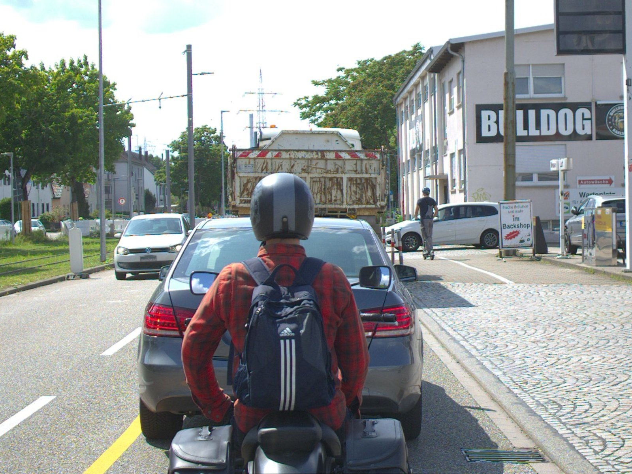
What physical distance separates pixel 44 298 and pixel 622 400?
14.9 meters

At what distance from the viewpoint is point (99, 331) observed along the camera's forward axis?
17.0 meters

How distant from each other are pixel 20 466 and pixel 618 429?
3986mm

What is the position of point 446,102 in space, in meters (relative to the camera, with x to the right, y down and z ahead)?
(6.13, -6.29, 63.57)

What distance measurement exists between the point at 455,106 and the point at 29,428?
50677 mm

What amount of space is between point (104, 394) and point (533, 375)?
3.81m

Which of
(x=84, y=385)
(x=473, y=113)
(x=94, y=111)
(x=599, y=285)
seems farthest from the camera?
(x=94, y=111)

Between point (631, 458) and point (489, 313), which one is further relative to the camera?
point (489, 313)

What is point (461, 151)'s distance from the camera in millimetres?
55787

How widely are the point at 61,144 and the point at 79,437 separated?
67.6 meters

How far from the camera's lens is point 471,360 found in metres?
13.7

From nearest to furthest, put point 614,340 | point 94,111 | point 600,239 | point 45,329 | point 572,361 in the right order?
point 572,361
point 614,340
point 45,329
point 600,239
point 94,111

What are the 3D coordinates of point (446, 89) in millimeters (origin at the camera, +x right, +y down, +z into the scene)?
(6128, -6886, 63604)

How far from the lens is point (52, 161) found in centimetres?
7380

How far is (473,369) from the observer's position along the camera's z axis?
1312 centimetres

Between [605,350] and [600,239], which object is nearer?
[605,350]

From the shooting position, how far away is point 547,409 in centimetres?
1017

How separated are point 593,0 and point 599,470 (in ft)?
61.6

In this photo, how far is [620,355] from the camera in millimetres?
13445

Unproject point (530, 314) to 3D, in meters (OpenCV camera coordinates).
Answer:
(2.92, 1.05, 18.41)

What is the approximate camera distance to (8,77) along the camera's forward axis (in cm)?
5793

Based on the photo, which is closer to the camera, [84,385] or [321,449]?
[321,449]

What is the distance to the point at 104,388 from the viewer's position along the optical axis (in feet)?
38.0
